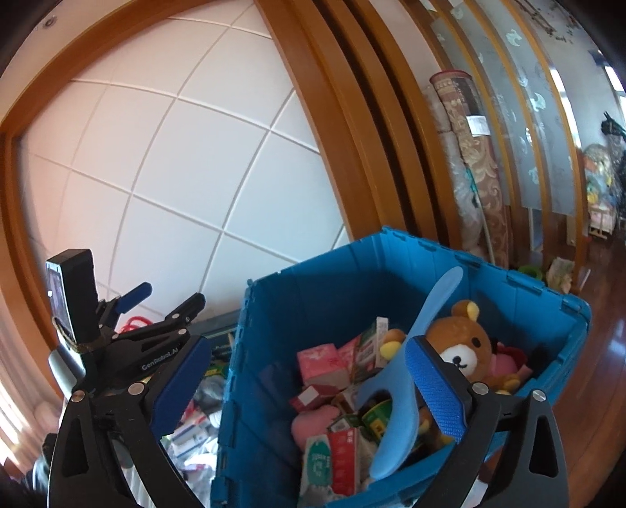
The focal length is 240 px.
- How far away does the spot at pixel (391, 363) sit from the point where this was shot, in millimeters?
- 271 millimetres.
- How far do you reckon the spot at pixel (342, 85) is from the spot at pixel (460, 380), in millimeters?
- 872 millimetres.
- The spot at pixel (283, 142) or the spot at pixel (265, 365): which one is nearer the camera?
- The spot at pixel (265, 365).
